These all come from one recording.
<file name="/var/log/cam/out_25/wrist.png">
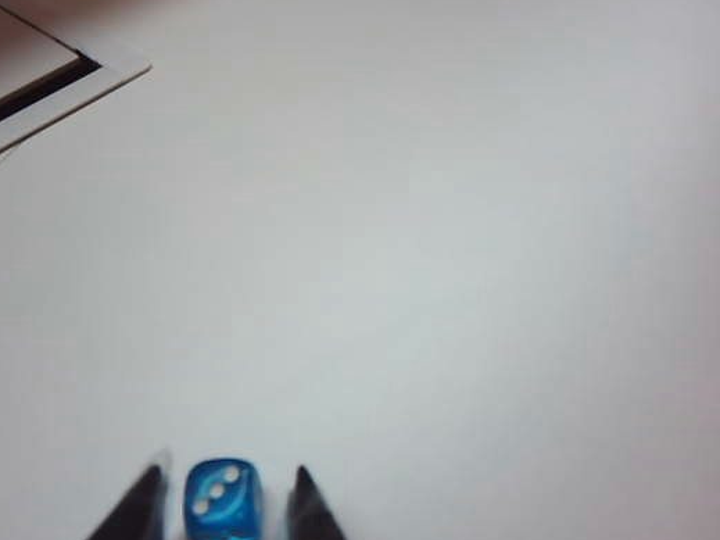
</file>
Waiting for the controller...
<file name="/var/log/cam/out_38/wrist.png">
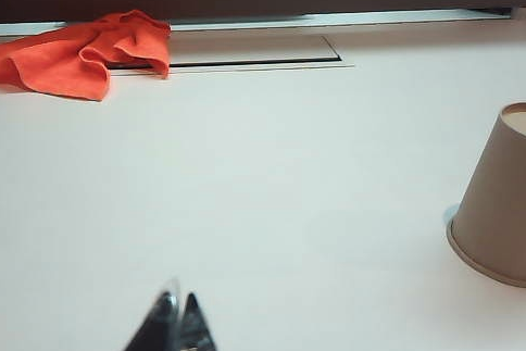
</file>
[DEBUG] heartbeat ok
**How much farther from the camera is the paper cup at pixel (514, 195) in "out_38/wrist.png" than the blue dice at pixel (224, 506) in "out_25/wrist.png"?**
189 millimeters

